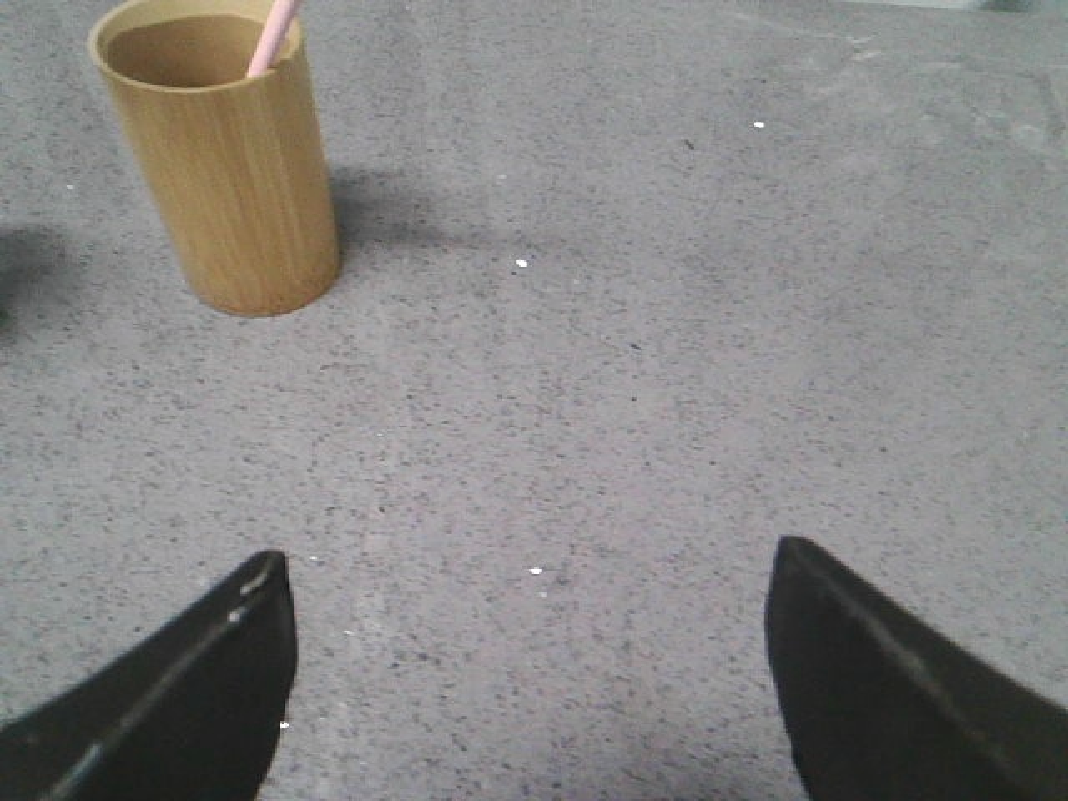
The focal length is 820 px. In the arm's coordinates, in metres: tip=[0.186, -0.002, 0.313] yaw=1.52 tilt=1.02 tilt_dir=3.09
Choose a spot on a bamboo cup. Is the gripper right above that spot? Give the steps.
Bamboo cup: pixel (227, 146)
Going straight down, the gripper lands: below the image
Offset right in the image: about -0.123 m
Offset up in the image: about 0.232 m
Image right, in the arm's axes = (cos(yaw), sin(yaw)) = (cos(1.52), sin(1.52)) = (0.051, 0.999)
Image up, in the arm's axes = (-sin(yaw), cos(yaw)) = (-0.999, 0.051)
Move = offset right * image right + offset up * image up = -0.123 * (0.051, 0.999) + 0.232 * (-0.999, 0.051) = (-0.238, -0.111) m
New position = tip + move = (0.186, -0.002) + (-0.238, -0.111) = (-0.052, -0.113) m
Length of the move = sqrt((-0.238)^2 + (-0.111)^2) = 0.263 m
Lined up (within 0.02 m)? 0.263 >= 0.02, so no
